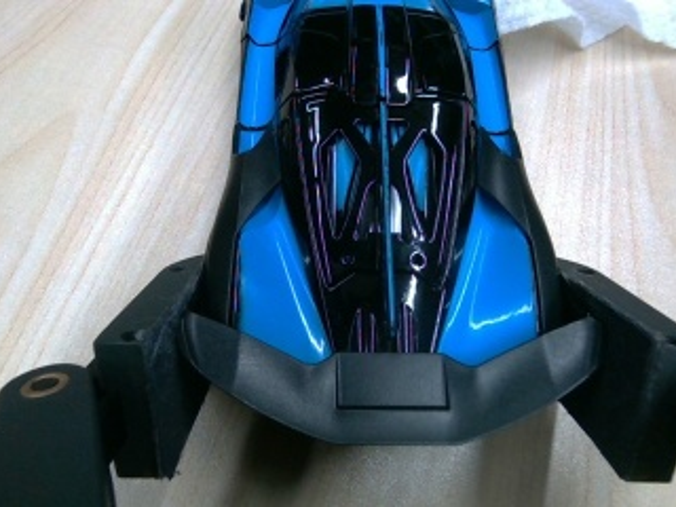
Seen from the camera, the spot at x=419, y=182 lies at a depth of 8 centimeters.
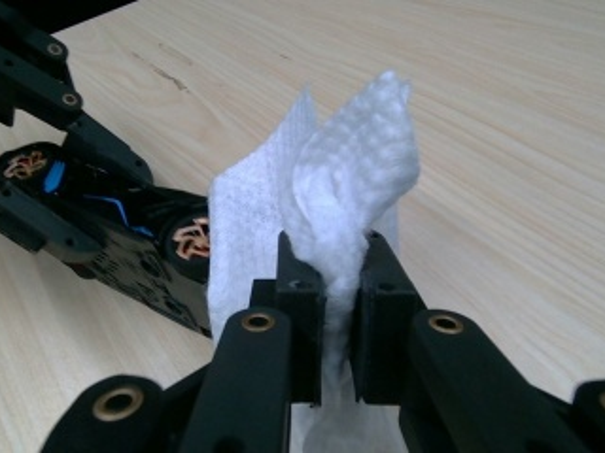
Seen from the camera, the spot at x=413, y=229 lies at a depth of 21 centimeters.
